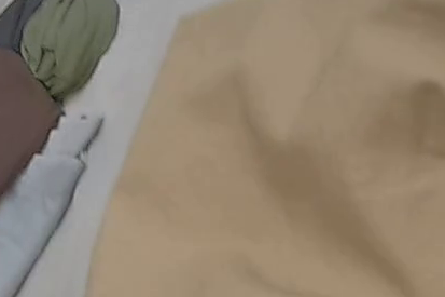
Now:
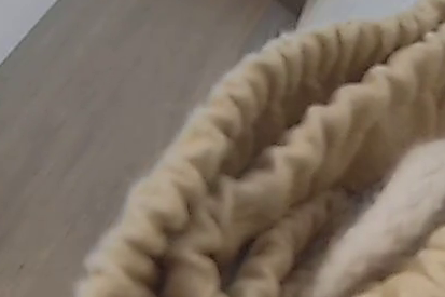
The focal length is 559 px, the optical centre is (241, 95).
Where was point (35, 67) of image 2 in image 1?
out of view
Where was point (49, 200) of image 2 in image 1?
out of view
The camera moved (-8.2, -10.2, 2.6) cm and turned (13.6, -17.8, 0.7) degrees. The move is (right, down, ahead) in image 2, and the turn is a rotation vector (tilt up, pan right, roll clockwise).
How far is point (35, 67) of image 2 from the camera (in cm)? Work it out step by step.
Match in image 1: out of view, so can't triangulate
Depth ≈ 106.5 cm
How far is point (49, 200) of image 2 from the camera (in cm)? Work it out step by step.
Match in image 1: out of view, so can't triangulate
Depth ≈ 97.2 cm
